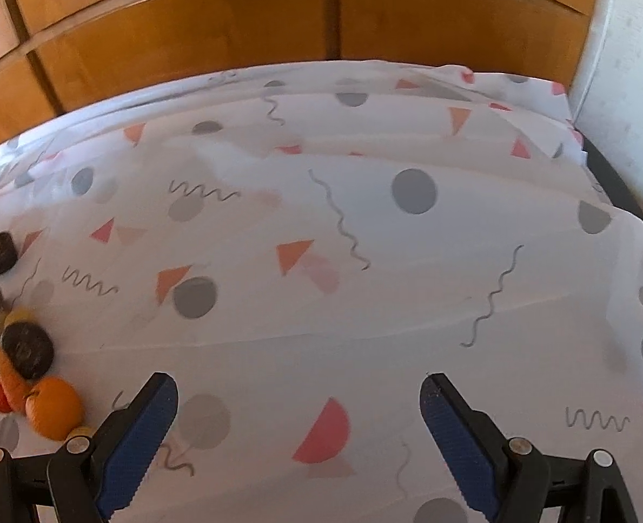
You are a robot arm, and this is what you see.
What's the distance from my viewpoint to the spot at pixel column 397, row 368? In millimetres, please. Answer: 170
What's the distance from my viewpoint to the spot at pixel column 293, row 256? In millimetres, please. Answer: 213
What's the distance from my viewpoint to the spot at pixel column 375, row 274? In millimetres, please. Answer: 203
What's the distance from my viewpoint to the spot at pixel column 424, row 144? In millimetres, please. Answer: 270
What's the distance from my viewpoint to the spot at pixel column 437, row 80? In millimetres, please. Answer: 316
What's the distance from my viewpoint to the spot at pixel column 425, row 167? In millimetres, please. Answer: 205
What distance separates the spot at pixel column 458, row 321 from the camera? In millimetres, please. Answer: 183
